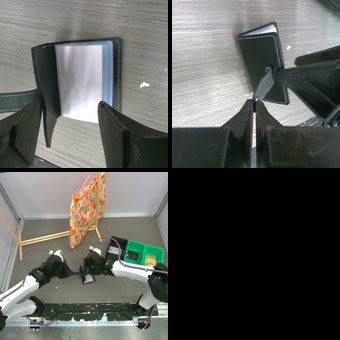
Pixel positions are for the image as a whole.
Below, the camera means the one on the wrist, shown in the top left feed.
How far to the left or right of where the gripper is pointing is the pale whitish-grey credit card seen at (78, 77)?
1.1 cm right
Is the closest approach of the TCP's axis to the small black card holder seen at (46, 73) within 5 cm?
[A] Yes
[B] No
[A]
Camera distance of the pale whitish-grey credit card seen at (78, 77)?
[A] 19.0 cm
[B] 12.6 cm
[A]
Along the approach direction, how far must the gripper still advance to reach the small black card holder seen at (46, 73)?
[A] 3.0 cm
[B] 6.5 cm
[A]
